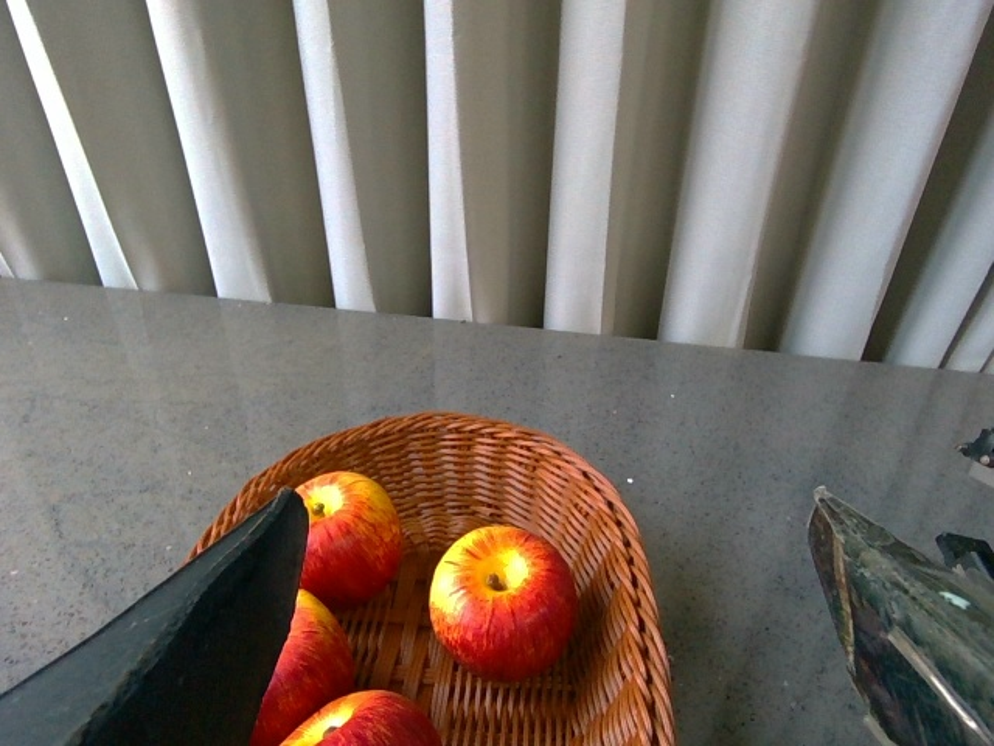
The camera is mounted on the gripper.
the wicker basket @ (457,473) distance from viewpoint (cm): 42
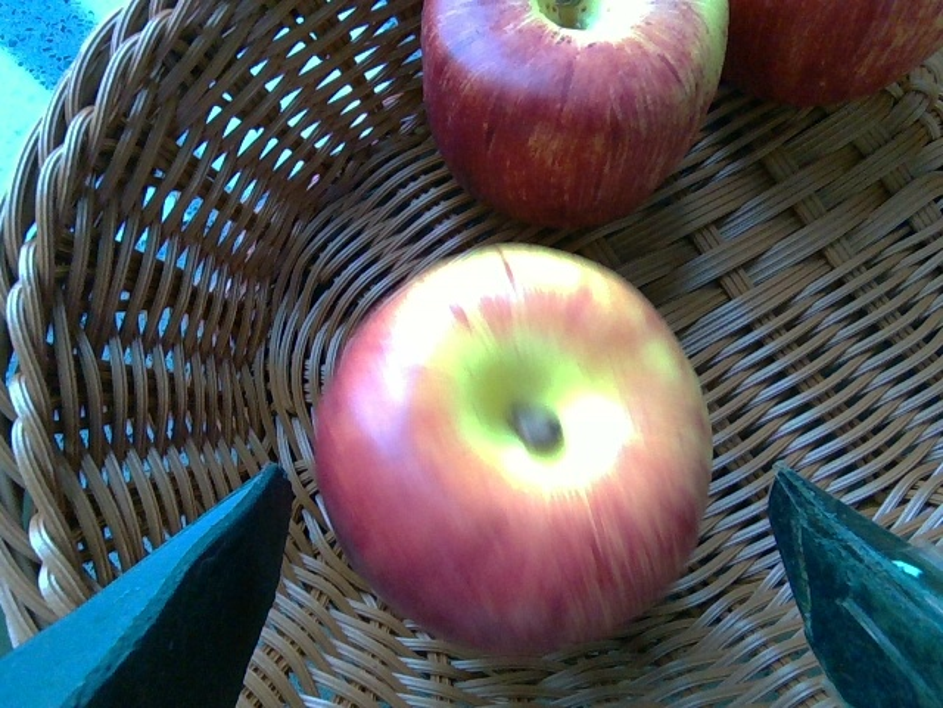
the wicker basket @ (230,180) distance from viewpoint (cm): 15
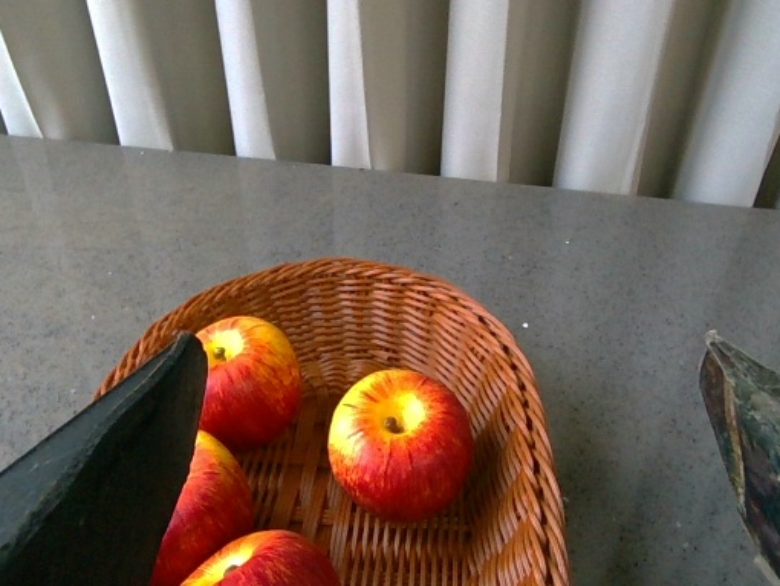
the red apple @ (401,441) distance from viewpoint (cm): 28
